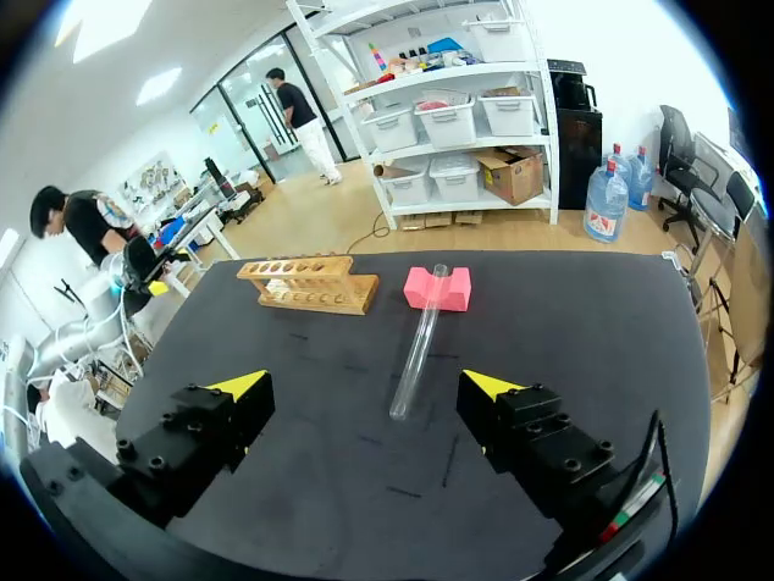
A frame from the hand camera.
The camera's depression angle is 45°.
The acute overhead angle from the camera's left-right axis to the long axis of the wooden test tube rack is 18°.
